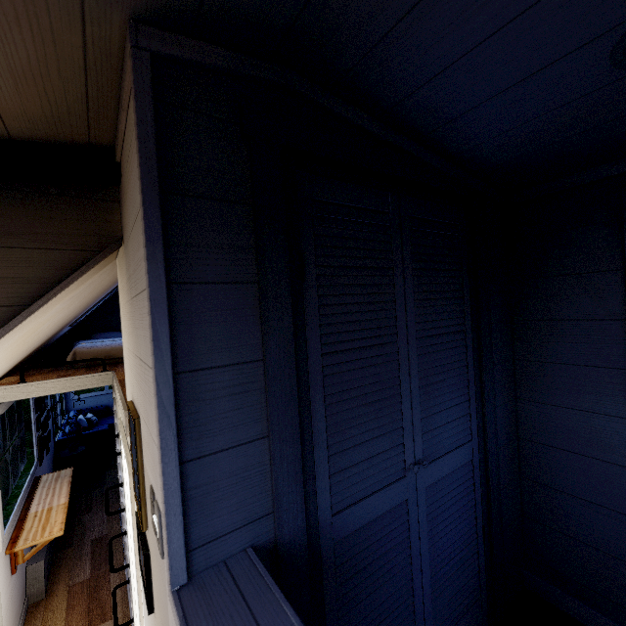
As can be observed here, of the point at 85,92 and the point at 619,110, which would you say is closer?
the point at 85,92

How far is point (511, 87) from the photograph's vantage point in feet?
3.24

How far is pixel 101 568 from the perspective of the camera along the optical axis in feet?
13.5

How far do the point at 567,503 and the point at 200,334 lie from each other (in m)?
1.99

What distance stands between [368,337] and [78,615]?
16.0 feet

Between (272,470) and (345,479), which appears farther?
(345,479)

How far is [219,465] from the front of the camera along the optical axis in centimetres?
82

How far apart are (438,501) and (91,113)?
1955 millimetres

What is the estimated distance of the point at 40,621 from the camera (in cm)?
343

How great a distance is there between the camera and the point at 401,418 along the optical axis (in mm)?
1235

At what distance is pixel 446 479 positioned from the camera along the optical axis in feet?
4.57

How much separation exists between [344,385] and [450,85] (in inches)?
40.4

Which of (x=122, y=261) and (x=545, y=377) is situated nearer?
(x=122, y=261)

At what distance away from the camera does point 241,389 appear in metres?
0.86

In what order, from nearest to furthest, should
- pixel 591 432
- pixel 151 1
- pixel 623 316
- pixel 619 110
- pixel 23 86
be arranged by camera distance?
pixel 151 1 → pixel 23 86 → pixel 619 110 → pixel 623 316 → pixel 591 432

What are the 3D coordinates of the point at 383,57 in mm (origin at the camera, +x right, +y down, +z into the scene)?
(203, -734, 898)

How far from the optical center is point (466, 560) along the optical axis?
57.3 inches

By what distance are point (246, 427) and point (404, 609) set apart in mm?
1058

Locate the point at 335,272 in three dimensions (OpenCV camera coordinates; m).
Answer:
(0.08, -0.14, 1.06)

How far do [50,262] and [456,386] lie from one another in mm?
1805

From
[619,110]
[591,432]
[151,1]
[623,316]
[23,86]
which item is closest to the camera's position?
[151,1]

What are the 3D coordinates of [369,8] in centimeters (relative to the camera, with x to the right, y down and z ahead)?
(14, -74, 76)

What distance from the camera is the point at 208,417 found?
80cm
